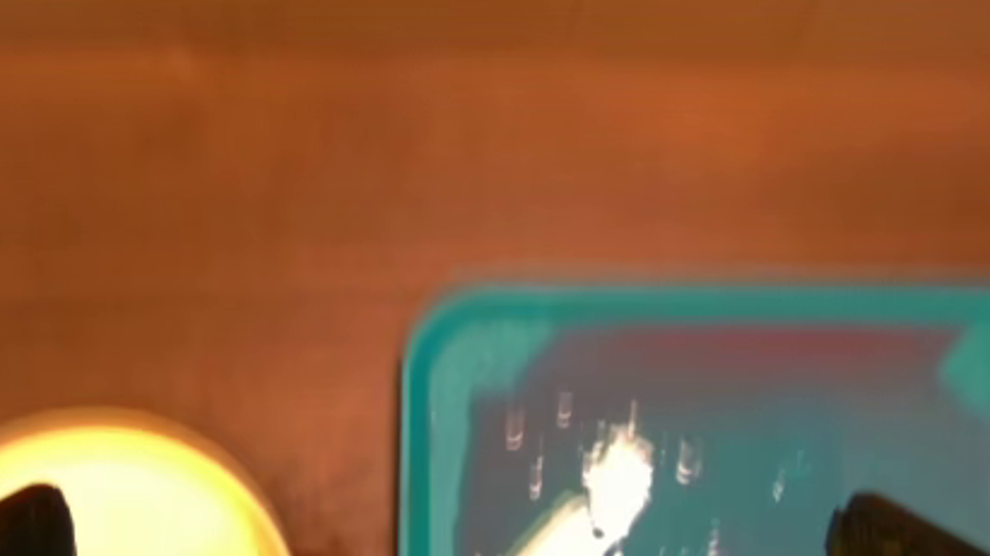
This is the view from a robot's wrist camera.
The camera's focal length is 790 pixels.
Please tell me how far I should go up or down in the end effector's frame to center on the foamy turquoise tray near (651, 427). Down: 176 mm
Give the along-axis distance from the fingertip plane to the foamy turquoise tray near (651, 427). Roughly 237 mm
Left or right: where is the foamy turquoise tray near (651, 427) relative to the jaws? Right
